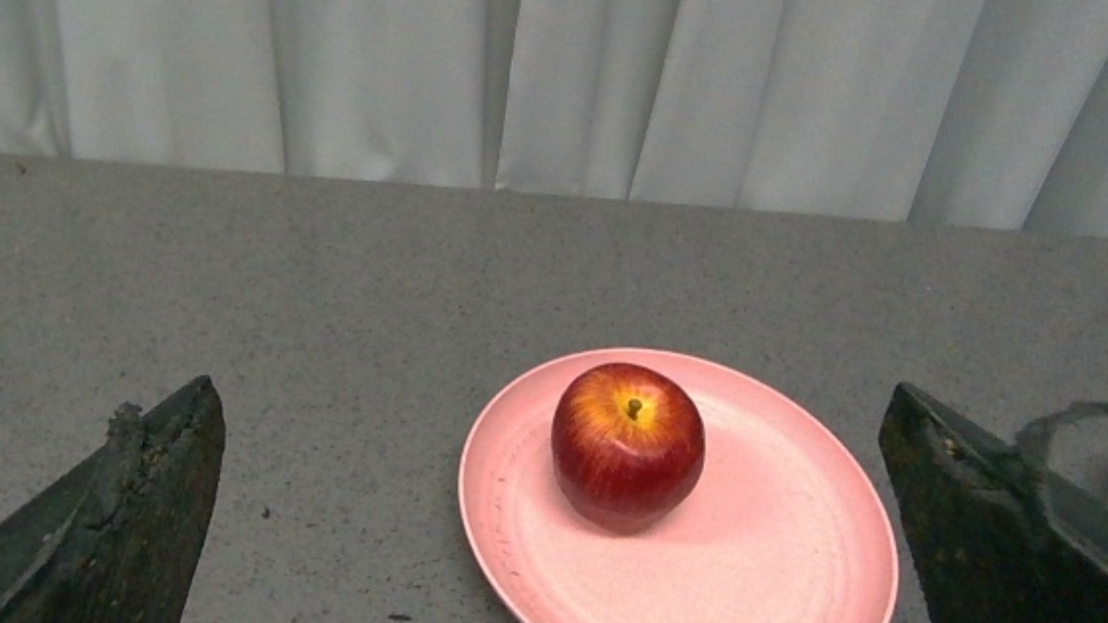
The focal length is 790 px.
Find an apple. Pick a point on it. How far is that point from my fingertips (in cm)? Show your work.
Where the fingertips would meet: at (552, 407), depth ≈ 10.2 cm
Apple: at (627, 443), depth ≈ 38.8 cm
Ahead = object depth - fingertip depth = 38.8 - 10.2 = 28.6 cm
Right of the fingertips ≈ 6.6 cm
Down from the fingertips ≈ 7.0 cm
Straight-line distance = sqrt(ahead^2 + right^2 + down^2) = sqrt(28.6^2 + 6.6^2 + 7.0^2) = 30.2 cm
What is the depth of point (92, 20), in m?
0.68
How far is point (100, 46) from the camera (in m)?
0.69
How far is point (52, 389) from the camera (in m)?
0.50
